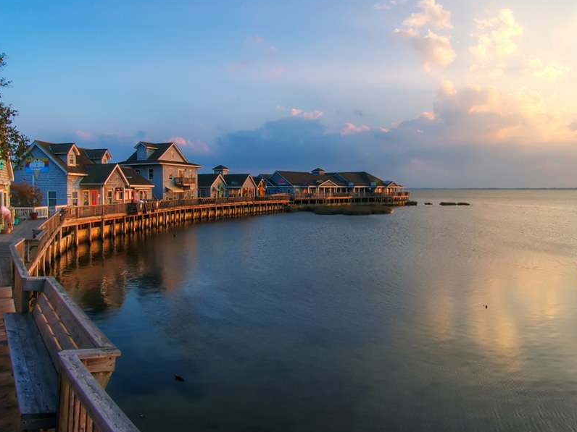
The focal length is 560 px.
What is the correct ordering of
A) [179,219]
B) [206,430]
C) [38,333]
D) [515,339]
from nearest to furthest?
[38,333] < [206,430] < [515,339] < [179,219]

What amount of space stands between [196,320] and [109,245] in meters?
23.5

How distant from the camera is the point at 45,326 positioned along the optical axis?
22.6 ft

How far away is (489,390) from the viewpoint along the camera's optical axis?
11.8 meters

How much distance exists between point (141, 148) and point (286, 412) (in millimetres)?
69574

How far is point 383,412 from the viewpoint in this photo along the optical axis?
419 inches

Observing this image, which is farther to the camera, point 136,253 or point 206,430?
point 136,253

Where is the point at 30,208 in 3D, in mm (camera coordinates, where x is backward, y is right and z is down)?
(-42252, -19270, -450)

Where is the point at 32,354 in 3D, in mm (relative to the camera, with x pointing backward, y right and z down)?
(-6490, -2954, 1616)

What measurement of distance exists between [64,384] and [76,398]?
43 cm

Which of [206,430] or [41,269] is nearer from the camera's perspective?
[206,430]

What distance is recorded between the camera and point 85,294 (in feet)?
72.2

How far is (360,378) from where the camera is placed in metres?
12.5

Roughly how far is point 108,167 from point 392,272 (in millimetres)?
35777

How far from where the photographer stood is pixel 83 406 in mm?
3984

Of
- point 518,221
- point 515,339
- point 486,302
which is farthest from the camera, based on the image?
point 518,221

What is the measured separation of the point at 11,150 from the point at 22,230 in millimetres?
7885

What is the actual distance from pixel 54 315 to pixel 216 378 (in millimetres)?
6004

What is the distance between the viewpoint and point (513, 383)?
481 inches

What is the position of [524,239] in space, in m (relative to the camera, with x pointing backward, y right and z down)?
(-46.78, 20.19, 2.07)

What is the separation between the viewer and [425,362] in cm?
1365

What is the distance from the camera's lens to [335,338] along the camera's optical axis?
15917 mm
